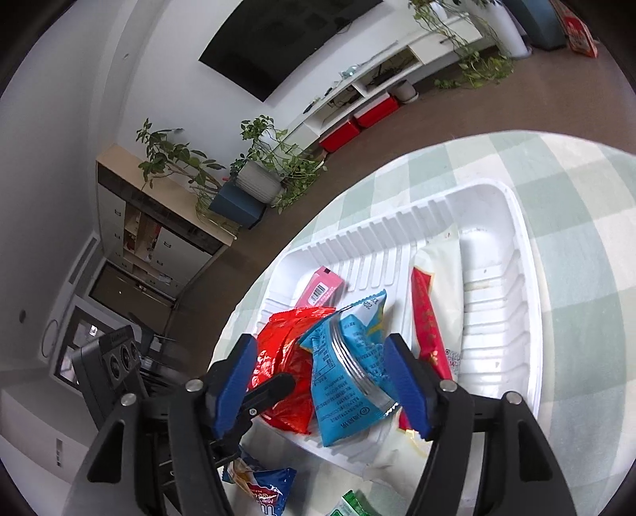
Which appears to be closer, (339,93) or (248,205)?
(339,93)

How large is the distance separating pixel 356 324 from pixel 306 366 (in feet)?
0.208

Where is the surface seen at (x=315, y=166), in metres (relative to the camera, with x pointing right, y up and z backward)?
(-0.034, 0.861, -1.784)

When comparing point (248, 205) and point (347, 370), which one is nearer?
point (347, 370)

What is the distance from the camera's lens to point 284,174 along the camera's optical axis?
1.911 meters

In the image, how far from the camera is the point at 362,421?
0.415ft

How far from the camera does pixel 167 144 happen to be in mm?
1866

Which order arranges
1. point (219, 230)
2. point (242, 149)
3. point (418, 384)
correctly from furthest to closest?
1. point (219, 230)
2. point (242, 149)
3. point (418, 384)

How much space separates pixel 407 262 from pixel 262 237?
2020 millimetres

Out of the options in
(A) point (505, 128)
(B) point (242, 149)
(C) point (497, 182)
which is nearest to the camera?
(C) point (497, 182)

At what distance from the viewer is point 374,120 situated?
1.475 metres

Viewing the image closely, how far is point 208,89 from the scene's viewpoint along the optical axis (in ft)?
4.899

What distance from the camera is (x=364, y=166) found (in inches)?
53.49

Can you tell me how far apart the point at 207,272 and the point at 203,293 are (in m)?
0.476

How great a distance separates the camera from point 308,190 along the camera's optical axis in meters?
1.854

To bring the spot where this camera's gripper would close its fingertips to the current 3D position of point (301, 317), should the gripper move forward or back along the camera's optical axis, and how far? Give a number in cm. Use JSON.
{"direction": "forward", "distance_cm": 7.9}

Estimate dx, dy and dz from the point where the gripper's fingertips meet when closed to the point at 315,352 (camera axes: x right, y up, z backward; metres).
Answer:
(-0.004, -0.016, -0.033)

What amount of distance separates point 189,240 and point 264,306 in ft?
10.475

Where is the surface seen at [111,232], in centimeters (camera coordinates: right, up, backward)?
(-354.6, 74.3, -300.3)

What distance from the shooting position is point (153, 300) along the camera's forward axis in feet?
13.691

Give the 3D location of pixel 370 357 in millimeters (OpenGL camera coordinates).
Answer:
(30, -48, -138)

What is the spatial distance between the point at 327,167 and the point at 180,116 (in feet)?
5.148

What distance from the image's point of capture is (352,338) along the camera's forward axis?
0.147 metres

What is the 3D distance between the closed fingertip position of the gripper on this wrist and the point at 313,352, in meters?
0.040

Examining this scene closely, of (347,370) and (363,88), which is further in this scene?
(363,88)

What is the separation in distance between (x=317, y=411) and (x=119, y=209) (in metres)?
3.884

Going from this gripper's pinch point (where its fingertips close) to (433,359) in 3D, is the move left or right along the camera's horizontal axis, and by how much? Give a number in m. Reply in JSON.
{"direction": "right", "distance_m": 0.055}
